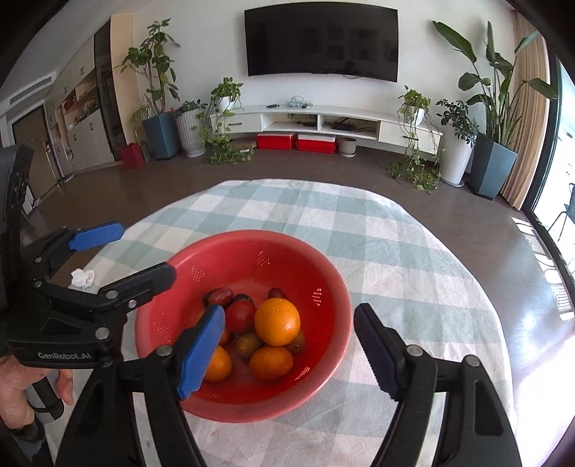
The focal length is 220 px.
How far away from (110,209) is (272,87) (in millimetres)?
1862

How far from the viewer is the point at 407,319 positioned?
0.217m

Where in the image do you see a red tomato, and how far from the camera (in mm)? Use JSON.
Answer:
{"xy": [240, 316], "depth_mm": 187}

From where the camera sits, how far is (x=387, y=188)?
1.403 m

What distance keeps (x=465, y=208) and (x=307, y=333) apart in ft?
5.679

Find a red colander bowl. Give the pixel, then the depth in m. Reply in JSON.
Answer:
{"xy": [323, 266], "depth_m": 0.210}

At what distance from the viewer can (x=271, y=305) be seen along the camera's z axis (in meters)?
0.173

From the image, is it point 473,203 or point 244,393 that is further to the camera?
point 473,203

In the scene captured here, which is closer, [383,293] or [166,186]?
[383,293]

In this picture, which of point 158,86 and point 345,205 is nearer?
point 345,205

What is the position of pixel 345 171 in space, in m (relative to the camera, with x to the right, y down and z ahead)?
(0.446, -0.605, 1.582)

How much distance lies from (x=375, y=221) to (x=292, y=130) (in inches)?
66.74

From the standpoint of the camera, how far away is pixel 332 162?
1710 millimetres

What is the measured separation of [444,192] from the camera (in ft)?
4.591

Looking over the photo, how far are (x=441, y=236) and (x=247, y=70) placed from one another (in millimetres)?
2147

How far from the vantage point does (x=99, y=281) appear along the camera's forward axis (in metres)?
0.259

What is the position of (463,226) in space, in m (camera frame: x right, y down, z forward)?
(1.154, -0.153, 1.106)

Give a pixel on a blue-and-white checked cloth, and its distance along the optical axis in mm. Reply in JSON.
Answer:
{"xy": [395, 252], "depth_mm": 294}

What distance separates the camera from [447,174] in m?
1.438

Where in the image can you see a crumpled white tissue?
(82, 277)

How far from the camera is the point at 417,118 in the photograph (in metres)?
1.253
